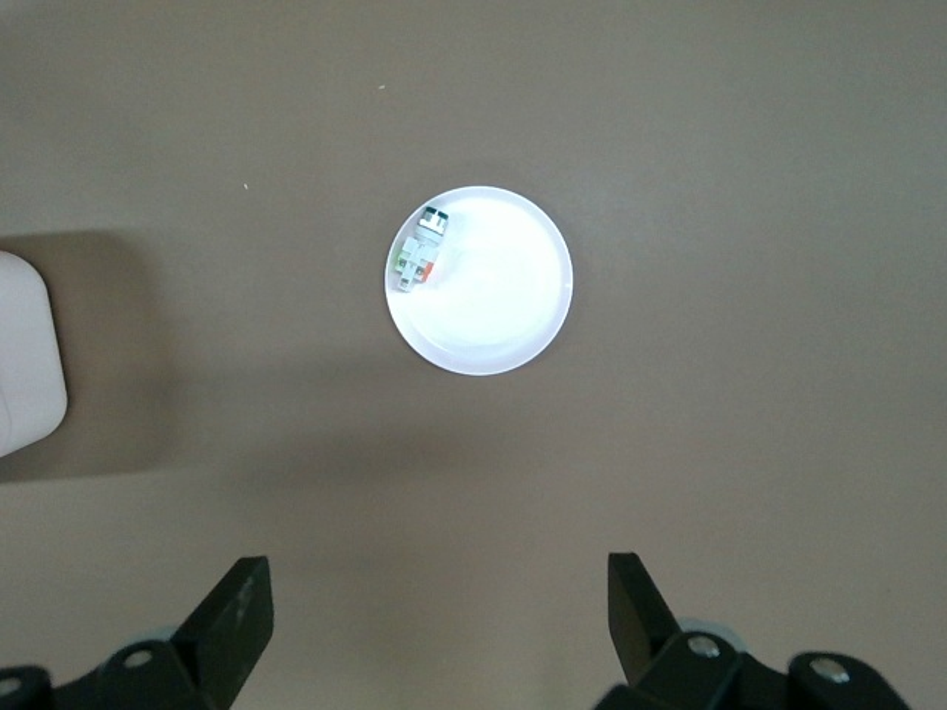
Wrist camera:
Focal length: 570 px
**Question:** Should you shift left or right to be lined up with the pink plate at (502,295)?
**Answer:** I'd say right.

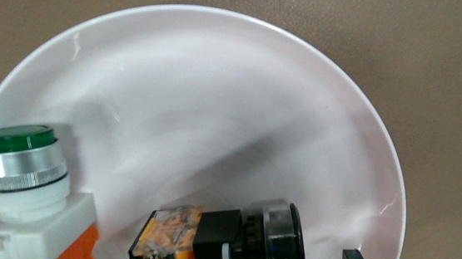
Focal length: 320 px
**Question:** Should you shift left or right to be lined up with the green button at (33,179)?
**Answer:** I'd say left.

